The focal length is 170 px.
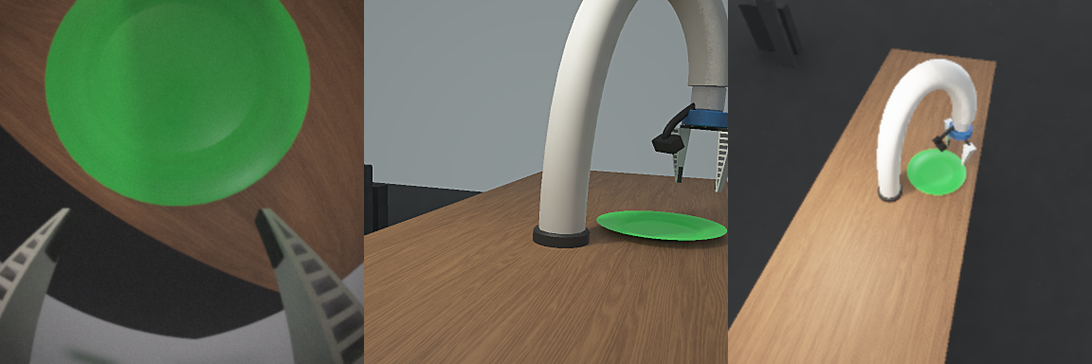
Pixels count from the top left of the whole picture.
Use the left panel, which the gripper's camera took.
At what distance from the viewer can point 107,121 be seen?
0.128 metres

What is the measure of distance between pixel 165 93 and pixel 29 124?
147 mm

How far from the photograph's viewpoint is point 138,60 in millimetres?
106

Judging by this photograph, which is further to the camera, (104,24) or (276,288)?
(276,288)

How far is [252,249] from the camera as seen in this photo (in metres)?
0.220

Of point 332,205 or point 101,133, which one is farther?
point 332,205

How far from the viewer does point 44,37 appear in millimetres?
85

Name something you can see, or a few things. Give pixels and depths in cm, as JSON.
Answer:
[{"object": "plate", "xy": [177, 94], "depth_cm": 12.1}]

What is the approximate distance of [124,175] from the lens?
0.146 meters

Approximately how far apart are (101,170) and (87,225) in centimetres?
138.7

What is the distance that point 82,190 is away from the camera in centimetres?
16.7

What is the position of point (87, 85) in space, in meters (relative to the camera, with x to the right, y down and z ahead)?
(-0.075, -0.077, 0.110)

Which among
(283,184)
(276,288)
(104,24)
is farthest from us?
(276,288)

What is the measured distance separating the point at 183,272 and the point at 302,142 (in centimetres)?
174.2

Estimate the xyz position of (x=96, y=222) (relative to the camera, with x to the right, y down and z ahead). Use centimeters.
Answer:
(-68.0, 32.0, 124.7)

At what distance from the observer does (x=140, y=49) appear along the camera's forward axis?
10.2 cm

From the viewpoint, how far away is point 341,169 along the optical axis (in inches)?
6.21

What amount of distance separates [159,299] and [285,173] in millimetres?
2478
